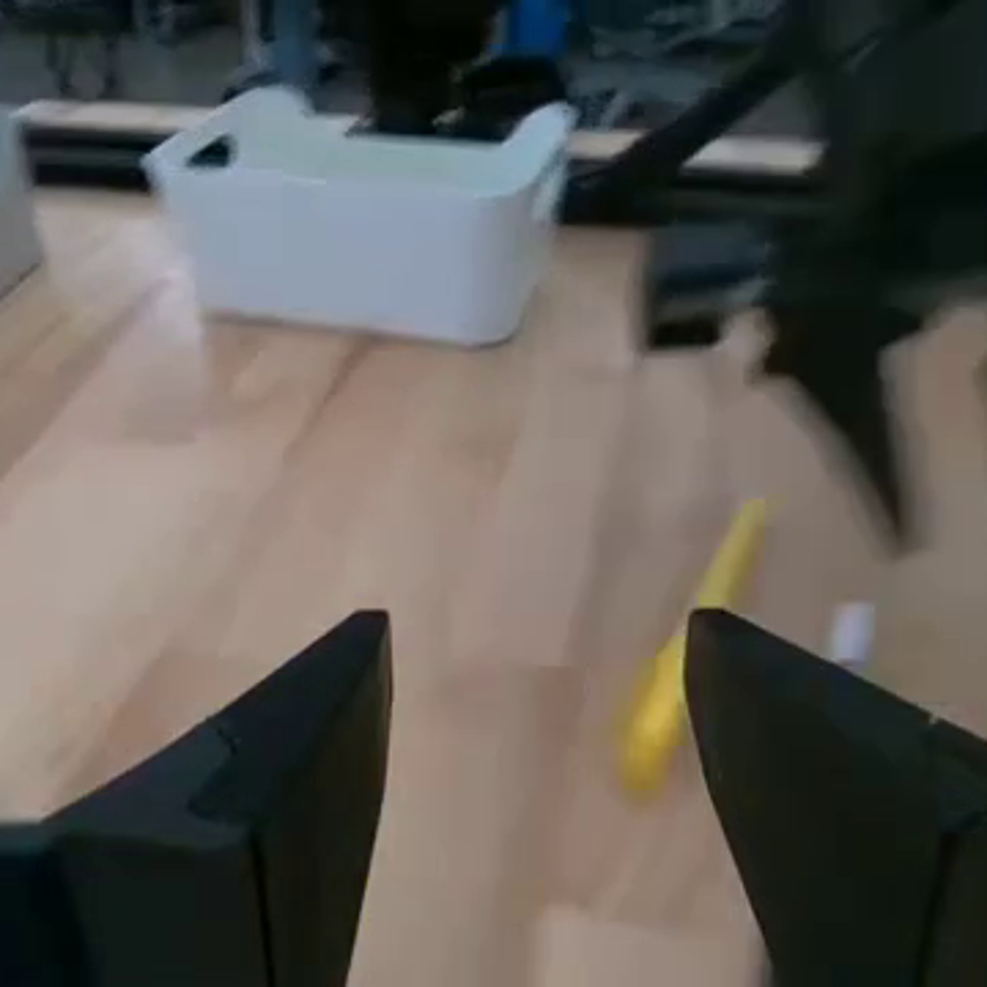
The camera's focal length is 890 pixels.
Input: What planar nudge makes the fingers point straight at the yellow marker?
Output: right: 47 mm, down: 95 mm
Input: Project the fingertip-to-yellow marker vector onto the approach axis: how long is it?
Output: 132 mm
